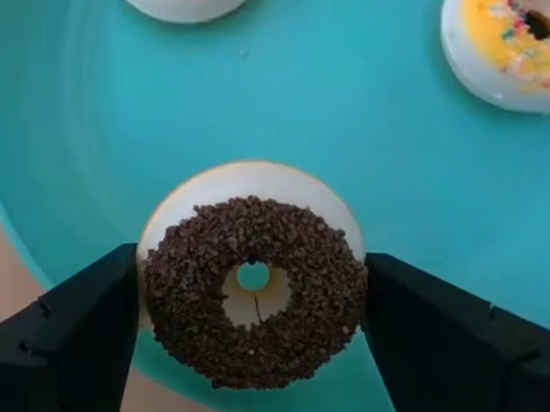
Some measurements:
Query: If one sentence says the teal plate at (52, 113) is not left of centre and another says the teal plate at (52, 113) is not right of centre, which sentence is correct, the first or the second?
Result: the second
Query: In which direction, leftward or rightward from the camera, would a sideways sweep of the yellow donut at (546, 21) bring it into contact with the dark brown sprinkled donut at (253, 291)?
Result: leftward
Query: If the image were mirrored left-to-right, which side would the dark brown sprinkled donut at (253, 291) be on relative to the yellow donut at (546, 21), left or right?
Result: right
